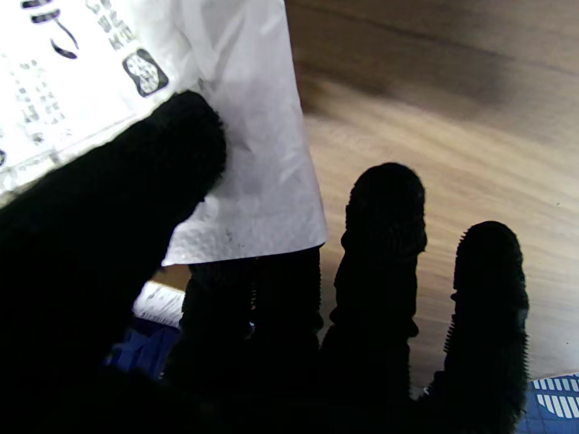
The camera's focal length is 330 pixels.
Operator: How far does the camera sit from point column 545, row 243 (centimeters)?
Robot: About 19.3 centimeters.
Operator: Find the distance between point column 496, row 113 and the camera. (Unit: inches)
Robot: About 5.1 inches.
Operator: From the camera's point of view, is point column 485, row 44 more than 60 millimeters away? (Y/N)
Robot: Y.
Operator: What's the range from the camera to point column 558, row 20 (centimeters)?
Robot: About 10.2 centimeters.
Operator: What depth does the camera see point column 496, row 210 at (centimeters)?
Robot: About 17.4 centimeters.
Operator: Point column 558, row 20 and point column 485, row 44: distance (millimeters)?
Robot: About 21 millimeters.
